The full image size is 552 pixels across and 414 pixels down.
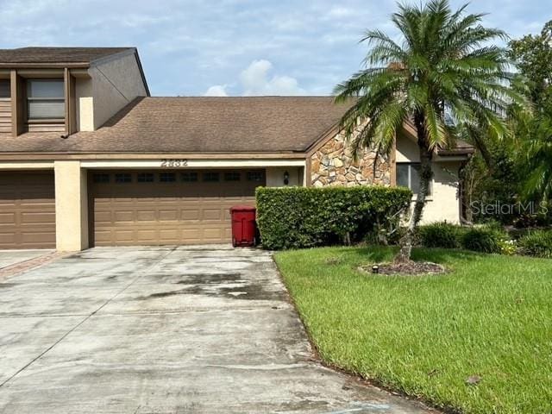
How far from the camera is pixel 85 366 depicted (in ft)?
16.6

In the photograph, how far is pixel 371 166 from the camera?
15.6 metres

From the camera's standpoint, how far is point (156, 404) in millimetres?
4145

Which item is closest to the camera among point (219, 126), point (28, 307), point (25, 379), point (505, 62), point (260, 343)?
point (25, 379)

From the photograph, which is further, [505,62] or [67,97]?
[67,97]

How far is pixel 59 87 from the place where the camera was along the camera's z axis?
16.7m

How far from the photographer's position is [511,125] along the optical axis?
32.5 feet

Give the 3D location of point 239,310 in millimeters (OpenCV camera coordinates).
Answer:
(-543, 1541, 7199)

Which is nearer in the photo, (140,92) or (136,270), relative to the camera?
(136,270)

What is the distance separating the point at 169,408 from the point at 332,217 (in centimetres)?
1031

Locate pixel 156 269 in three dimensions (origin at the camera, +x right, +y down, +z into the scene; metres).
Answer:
(-2.76, 1.44, 11.21)

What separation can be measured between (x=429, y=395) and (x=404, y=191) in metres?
10.7

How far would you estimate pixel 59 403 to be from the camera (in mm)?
4195

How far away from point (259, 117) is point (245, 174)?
3162mm

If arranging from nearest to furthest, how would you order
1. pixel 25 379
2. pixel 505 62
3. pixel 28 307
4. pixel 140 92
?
1. pixel 25 379
2. pixel 28 307
3. pixel 505 62
4. pixel 140 92

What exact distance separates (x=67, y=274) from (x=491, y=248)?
1030 cm

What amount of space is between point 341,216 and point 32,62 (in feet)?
36.7

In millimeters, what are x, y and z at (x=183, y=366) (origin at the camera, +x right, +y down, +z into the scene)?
(-954, 1646, 4996)

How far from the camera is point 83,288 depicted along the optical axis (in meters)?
9.11

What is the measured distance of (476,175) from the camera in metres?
22.0

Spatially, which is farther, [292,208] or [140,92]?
[140,92]

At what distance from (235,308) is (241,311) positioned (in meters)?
0.23

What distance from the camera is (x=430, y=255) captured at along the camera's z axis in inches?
440
